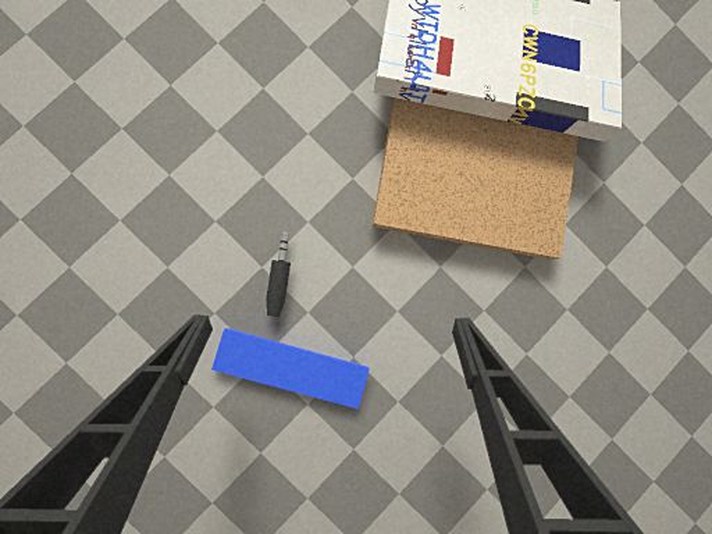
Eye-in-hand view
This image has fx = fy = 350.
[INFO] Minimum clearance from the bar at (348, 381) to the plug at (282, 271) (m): 0.012
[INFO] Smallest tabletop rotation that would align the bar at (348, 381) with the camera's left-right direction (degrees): 16
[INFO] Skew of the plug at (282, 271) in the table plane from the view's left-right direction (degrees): 82
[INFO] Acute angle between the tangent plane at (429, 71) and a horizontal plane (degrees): 10
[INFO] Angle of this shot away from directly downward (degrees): 5
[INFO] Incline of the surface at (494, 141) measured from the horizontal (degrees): 0
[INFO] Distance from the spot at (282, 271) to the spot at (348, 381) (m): 0.060
